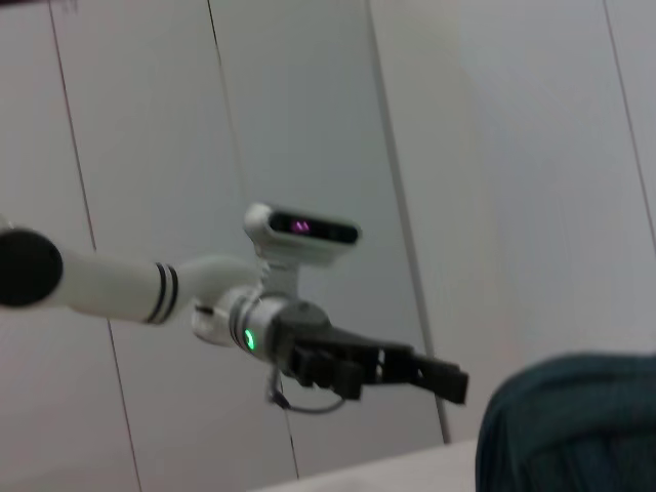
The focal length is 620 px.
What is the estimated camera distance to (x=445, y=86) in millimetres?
1085

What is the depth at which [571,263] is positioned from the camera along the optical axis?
825mm

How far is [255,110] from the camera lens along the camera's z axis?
4.833 feet

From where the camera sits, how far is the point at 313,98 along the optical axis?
1475 mm

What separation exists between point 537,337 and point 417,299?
0.556 m

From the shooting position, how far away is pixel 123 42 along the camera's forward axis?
1.447 metres

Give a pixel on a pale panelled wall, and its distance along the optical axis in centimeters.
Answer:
[492,154], 97.2 centimeters

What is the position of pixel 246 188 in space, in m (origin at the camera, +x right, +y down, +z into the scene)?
(-0.212, -0.143, 1.486)

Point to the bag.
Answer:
(569, 424)

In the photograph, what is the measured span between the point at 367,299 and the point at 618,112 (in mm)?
918

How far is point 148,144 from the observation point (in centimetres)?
146.5

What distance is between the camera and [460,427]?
1.470m

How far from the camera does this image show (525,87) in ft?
2.770

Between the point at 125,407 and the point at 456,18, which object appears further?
the point at 125,407

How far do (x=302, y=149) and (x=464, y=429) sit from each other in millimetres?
759

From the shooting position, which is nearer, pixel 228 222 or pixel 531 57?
pixel 531 57

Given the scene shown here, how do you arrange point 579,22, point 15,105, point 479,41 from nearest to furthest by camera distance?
1. point 579,22
2. point 479,41
3. point 15,105

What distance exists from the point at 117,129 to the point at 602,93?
1.115 m

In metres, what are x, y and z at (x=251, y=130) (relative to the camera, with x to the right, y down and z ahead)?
(-0.198, -0.279, 1.476)
